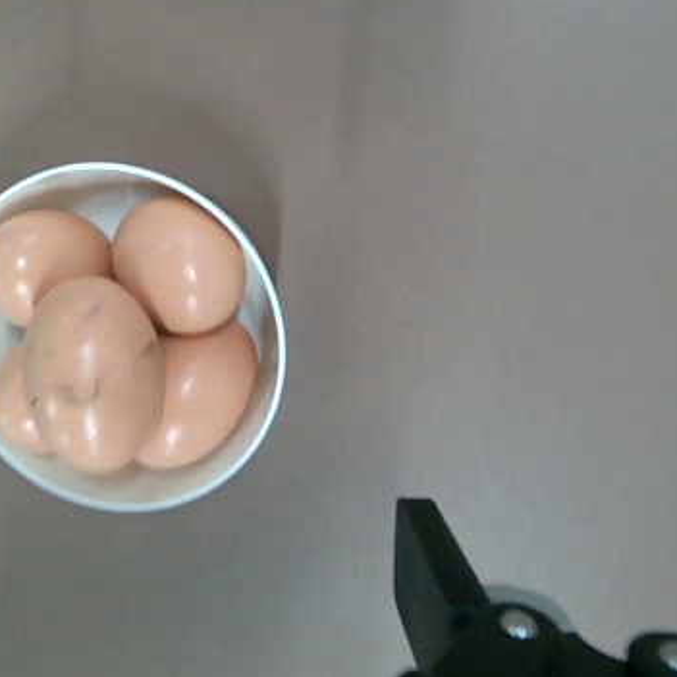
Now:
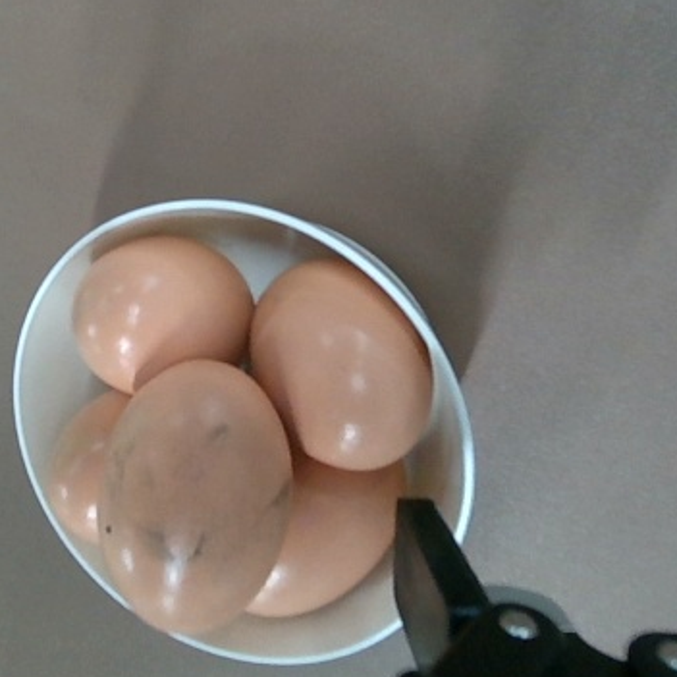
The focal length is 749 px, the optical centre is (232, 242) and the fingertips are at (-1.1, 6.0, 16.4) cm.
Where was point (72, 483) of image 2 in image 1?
[9, 407]
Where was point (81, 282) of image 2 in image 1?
out of view
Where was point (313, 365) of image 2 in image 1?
[157, 266]
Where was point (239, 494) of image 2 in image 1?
[117, 347]
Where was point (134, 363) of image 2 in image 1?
[30, 298]
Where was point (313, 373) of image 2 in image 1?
[158, 271]
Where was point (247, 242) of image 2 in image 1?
[98, 203]
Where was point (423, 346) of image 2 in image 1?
[231, 236]
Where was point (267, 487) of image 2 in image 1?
[137, 341]
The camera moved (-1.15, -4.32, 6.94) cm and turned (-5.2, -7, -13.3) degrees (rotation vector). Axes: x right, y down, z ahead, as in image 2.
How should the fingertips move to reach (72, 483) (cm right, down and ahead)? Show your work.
Same point in image 1: (9, 407)
Lens distortion: small
Corrected for the turn = (9, 407) rotated by (5.2, 7, 13.3) degrees = (84, 291)
Parallax in y = 291 - 483 = -192 px
Pixels from centre = 291 - 242 = 49 px
Depth = (focal length · move down - pixels from centre · move ahead) / parallax = (749 · (-4.32) - 49 · 6.94) / (-192) = (-3235.68 - 340.06) / (-192) = -3575.74 / (-192) = 18.6 cm
Right of the camera = (x - centre x) · depth / focal length = (72 - 232) · 18.6 / 749 = -4.0 cm
Down from the camera = (y - centre y) · depth / focal length = (483 - 242) · 18.6 / 749 = 6.0 cm
Offset = (right, down, depth) - fingertips = (-4.0, 6.0, 18.6) - (-1.1, 6.0, 16.4) = (-2.9, 0.0, 2.2) cm
Is that point where the fingertips would close? no
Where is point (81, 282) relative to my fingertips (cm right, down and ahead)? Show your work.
Same point in image 1: out of view, so can't triangulate
Depth by eye ≈ 18.0 cm
Right of the camera = (x - centre x) · depth / focal length = (81 - 232) · 18.0 / 749 = -3.6 cm
Down from the camera = (y - centre y) · depth / focal length = (282 - 242) · 18.0 / 749 = 1.0 cm
Offset = (right, down, depth) - fingertips = (-3.6, 1.0, 18.0) - (-1.1, 6.0, 16.4) = (-2.5, -5.0, 1.6) cm
Is that point where the fingertips would close? no
